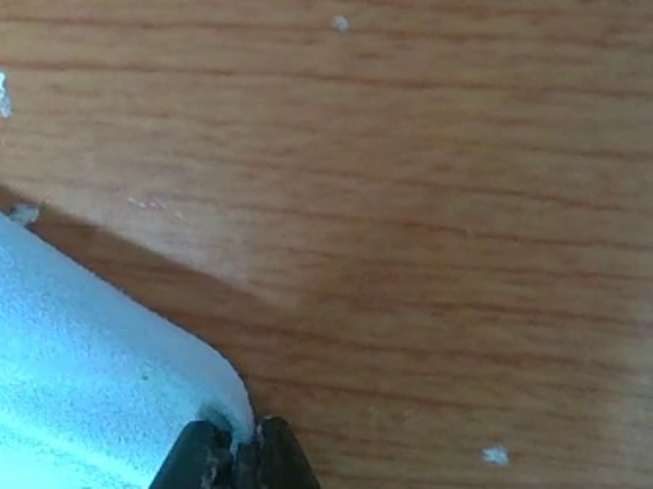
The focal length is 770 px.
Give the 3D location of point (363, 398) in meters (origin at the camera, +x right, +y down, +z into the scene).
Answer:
(0.004, 0.018, 0.095)

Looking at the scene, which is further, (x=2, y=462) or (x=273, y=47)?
(x=2, y=462)

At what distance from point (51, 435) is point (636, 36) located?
0.275 feet

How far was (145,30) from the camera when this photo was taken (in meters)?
0.082

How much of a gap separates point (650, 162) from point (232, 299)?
4.8cm

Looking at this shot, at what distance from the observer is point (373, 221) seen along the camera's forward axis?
0.087 meters

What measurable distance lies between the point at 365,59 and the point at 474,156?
15mm

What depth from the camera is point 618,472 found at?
94mm

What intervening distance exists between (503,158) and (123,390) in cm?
5.3

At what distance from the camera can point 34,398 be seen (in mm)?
97

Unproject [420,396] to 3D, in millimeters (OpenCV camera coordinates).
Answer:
(11, 18, 93)

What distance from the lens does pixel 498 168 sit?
83mm

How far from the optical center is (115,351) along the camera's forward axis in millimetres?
93

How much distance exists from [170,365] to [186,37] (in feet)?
0.129

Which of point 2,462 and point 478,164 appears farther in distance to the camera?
point 2,462

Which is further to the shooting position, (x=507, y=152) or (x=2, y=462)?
(x=2, y=462)

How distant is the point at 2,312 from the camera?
9.3 cm

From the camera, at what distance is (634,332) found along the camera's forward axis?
0.088 metres

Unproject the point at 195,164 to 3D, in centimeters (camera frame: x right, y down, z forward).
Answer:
(-1.5, -0.9, 8.7)

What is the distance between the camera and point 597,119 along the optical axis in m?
0.080

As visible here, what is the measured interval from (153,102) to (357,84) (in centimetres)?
2.3
